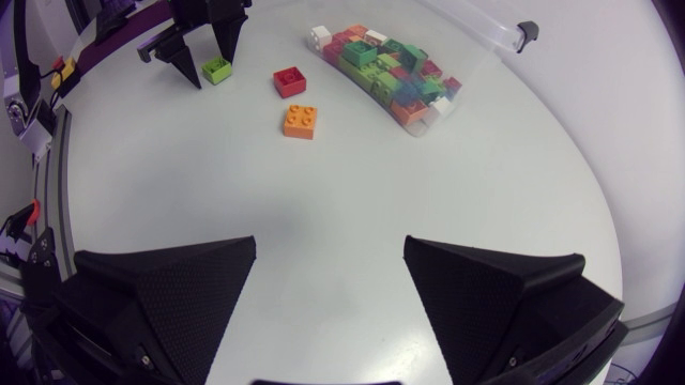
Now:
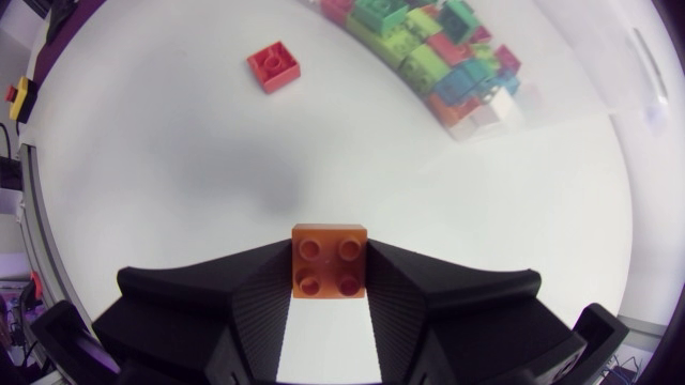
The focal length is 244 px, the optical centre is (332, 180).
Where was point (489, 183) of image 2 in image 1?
[442, 167]
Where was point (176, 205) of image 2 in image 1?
[202, 155]
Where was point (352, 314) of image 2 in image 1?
[328, 250]
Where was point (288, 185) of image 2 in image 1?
[289, 149]
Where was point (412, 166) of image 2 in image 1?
[378, 148]
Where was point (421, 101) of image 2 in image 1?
[386, 112]
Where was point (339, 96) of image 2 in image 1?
[330, 105]
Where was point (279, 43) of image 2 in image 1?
[295, 67]
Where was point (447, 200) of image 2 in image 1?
[406, 173]
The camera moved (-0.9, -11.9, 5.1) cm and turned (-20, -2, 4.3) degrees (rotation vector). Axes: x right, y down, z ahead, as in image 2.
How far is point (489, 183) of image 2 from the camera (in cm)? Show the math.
In image 1: (442, 167)
Lens distortion: too large to triangulate
Depth ≈ 19.1 cm
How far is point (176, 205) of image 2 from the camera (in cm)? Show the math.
In image 1: (202, 155)
Lens distortion: too large to triangulate
Depth ≈ 17.1 cm
